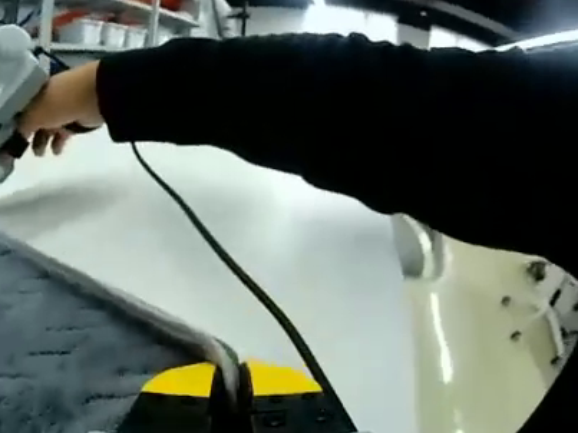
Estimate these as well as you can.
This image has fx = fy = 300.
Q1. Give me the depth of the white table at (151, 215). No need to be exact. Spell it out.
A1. Thirty centimetres

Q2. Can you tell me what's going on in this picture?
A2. A person's arm in a dark sleeve reaches across a white tabletop, with a dark cable hanging down, a grey textured material at the left, a black and yellow gripper at the bottom edge and shelves in the background.

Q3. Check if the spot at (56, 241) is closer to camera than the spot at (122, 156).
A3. Yes

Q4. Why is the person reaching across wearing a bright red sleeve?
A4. The sleeve is actually black, not red.

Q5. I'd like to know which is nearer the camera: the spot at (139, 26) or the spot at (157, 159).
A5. The spot at (157, 159)

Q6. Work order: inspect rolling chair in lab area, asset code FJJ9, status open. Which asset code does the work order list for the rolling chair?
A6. FJJ9

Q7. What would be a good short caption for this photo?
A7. Arm reaching over a white table

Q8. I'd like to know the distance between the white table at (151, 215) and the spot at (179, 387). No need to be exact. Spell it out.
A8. Twenty-five centimetres

